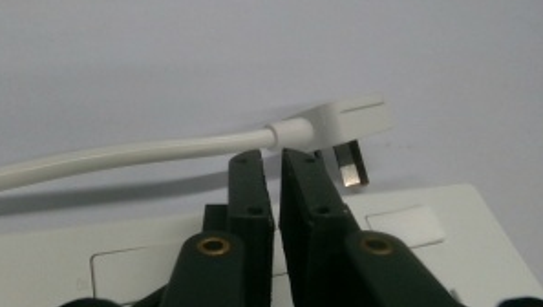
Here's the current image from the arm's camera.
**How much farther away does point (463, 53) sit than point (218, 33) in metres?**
0.092 m

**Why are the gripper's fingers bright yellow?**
They aren't yellow; they're black.

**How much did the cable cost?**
I can't tell its price from the photo.

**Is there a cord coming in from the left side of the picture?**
Yes, there is.

